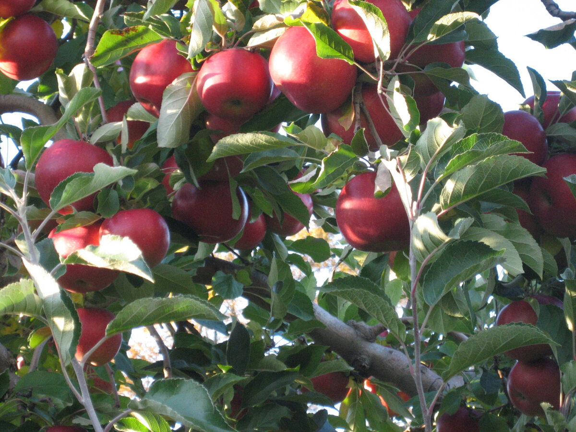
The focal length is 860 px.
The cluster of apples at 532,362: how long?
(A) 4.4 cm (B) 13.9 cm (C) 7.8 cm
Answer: (B)
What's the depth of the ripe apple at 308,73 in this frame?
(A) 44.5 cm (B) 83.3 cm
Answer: (B)
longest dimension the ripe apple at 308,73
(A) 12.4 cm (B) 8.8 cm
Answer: (B)
